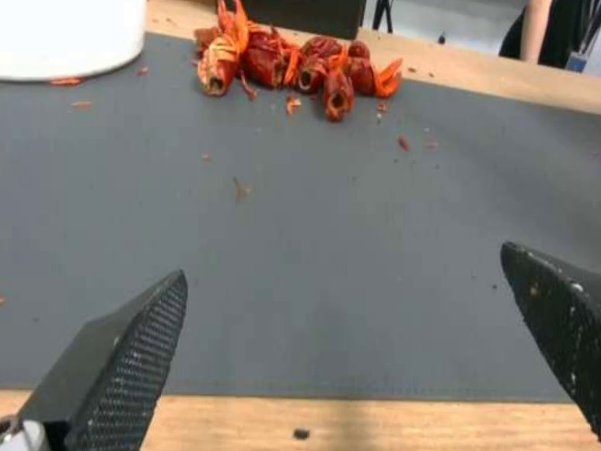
In camera coordinates, the spot at pixel (567, 98) has a depth of 58.9 cm.
Looking through the camera, the spot at pixel (245, 251) is about 20.4 cm away.
Of the spot at pixel (195, 62) and the spot at pixel (63, 309), the one sitting further away is the spot at pixel (195, 62).
Of the spot at pixel (323, 317) and the spot at pixel (101, 370), the shallower in depth is the spot at pixel (101, 370).
Relative to the camera, the spot at pixel (84, 14) sits at a depth of 30.0 cm.
